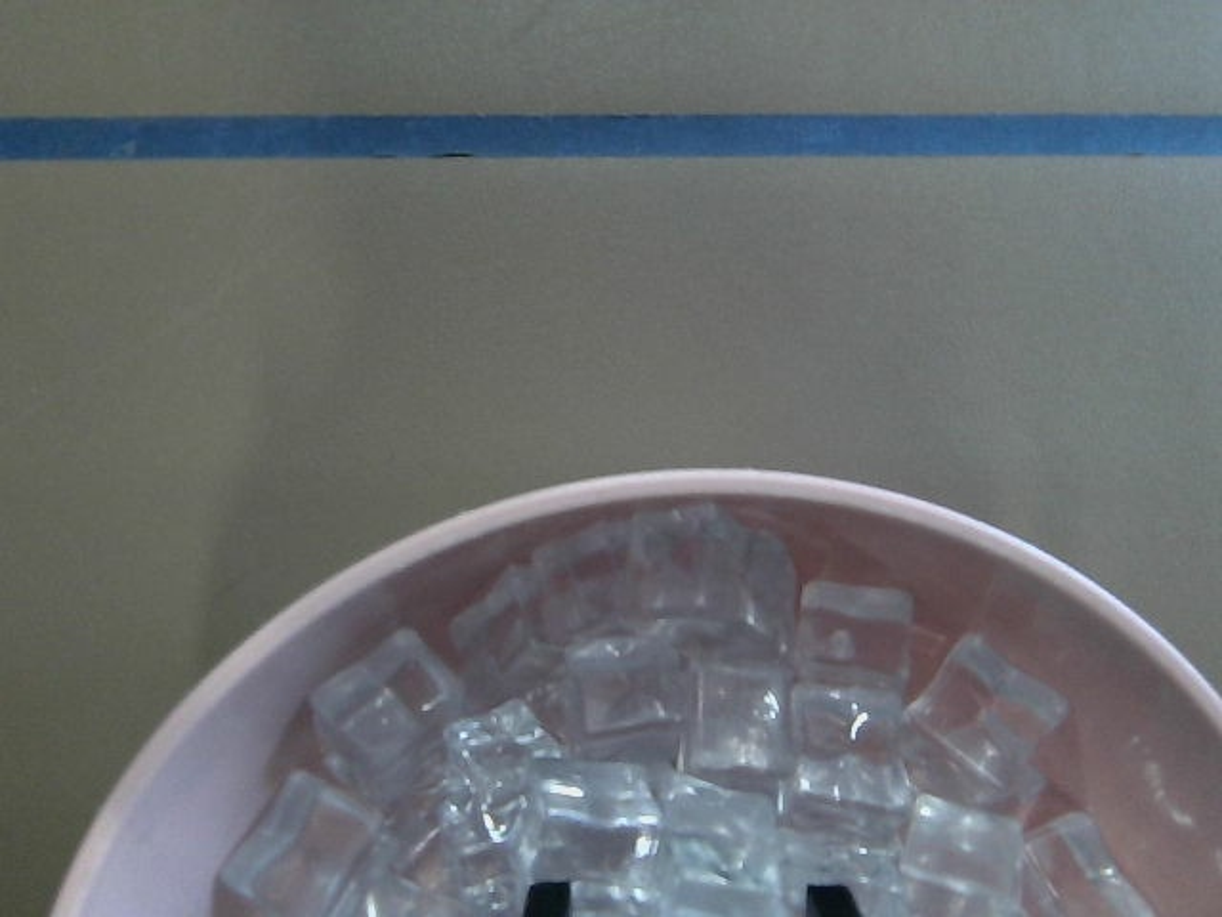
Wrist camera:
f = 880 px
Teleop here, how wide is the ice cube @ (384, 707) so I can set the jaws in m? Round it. 0.03
